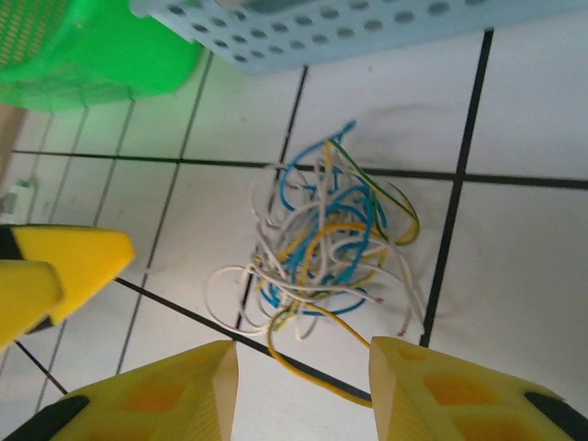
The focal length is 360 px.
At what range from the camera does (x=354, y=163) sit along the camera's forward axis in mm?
177

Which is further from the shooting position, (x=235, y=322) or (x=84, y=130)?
(x=84, y=130)

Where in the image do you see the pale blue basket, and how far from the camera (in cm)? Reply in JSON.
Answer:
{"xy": [367, 27], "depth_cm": 16.9}

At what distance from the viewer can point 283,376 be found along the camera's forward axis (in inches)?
7.06

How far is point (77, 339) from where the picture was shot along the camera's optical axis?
29.9cm

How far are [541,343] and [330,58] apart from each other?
0.550 feet

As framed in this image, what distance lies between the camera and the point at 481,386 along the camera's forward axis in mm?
66

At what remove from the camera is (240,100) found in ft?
0.813

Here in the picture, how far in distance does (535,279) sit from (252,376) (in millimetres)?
138

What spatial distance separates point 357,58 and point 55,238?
7.54 inches

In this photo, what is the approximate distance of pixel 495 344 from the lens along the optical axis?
132 mm

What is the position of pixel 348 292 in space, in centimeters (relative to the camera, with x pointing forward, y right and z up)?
(16.9, 2.6, -3.2)

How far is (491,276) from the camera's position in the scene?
0.138 metres

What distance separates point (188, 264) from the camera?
24.0 cm

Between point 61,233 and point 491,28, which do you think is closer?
point 491,28

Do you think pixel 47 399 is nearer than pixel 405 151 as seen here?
No

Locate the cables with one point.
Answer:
[326,243]

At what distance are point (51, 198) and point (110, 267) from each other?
0.859ft

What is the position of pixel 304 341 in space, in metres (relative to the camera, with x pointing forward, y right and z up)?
(0.177, 0.005, -0.057)
